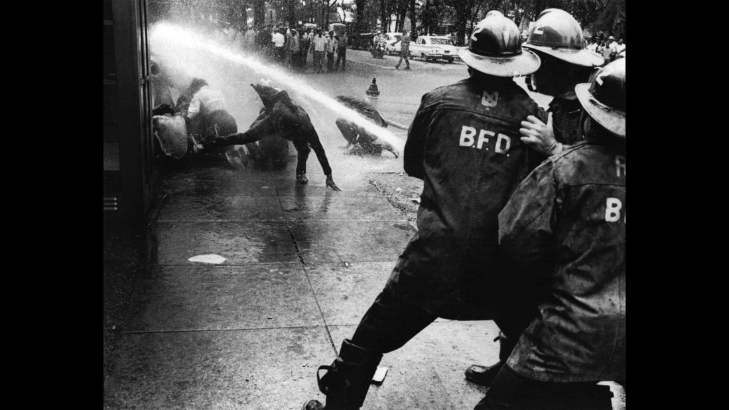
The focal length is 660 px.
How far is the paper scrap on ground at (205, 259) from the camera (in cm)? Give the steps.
Opposite edges: (187, 259), (227, 260)
Actual span ≈ 31.1 cm
Span in the image = √((227 − 187)² + (260 − 259)²) = 40 px
Depth = focal length × actual span ÷ span in the image = 660 × 31.1 ÷ 40 = 513.1 cm
